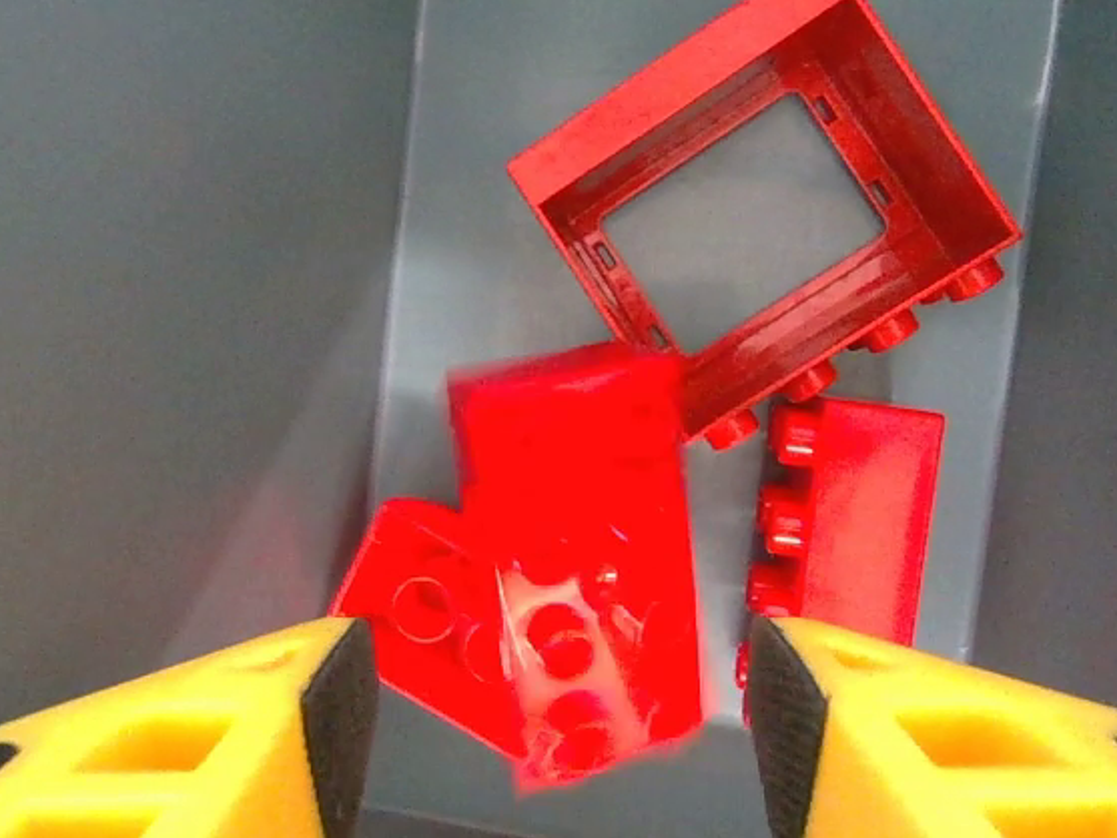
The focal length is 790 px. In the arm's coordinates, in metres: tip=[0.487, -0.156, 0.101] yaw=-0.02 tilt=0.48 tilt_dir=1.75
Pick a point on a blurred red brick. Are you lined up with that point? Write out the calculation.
Blurred red brick: at (578, 504)
Going straight down, the gripper lands at: (580, 594)
Error right in the image ≈ 0.000 m
Error up in the image ≈ 0.014 m
Image right, in the arm's axes = (cos(yaw), sin(yaw)) = (cos(-0.02), sin(-0.02)) = (1.000, -0.020)
Image up, in the arm's axes = (-sin(yaw), cos(yaw)) = (0.020, 1.000)
Move = error right × image right + error up × image up = 0.000 × (1.000, -0.020) + 0.014 × (0.020, 1.000) = (0.000, 0.014) m
Target = tip + move = (0.487, -0.156) + (0.000, 0.014) = (0.487, -0.142) m
Distance to move = √(0.000² + 0.014²) = 0.014 m
Lined up (within 0.02 m)? 0.014 < 0.02, so yes
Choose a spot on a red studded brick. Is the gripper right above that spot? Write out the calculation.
Red studded brick: at (859, 522)
Going straight down, the gripper lands at: (580, 594)
Error right in the image ≈ 0.046 m
Error up in the image ≈ 0.009 m
Image right, in the arm's axes = (cos(yaw), sin(yaw)) = (cos(-0.02), sin(-0.02)) = (1.000, -0.020)
Image up, in the arm's axes = (-sin(yaw), cos(yaw)) = (0.020, 1.000)
Move = error right × image right + error up × image up = 0.046 × (1.000, -0.020) + 0.009 × (0.020, 1.000) = (0.046, 0.008) m
Target = tip + move = (0.487, -0.156) + (0.046, 0.008) = (0.533, -0.148) m
Distance to move = √(0.046² + 0.008²) = 0.047 m
Lined up (within 0.02 m)? 0.047 ≥ 0.02, so no
